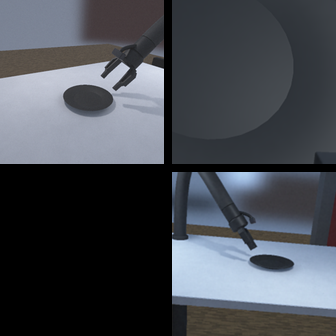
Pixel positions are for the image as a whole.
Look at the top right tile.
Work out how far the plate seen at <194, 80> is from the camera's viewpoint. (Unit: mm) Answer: 178 millimeters
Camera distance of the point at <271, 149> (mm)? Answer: 168 millimeters
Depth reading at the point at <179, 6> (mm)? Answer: 197 millimeters
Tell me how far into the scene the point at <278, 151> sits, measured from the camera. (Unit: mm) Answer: 167 millimeters
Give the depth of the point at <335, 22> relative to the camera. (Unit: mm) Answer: 212 millimeters
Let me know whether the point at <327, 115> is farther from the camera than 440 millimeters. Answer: no
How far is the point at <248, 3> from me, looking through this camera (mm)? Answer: 213 millimeters
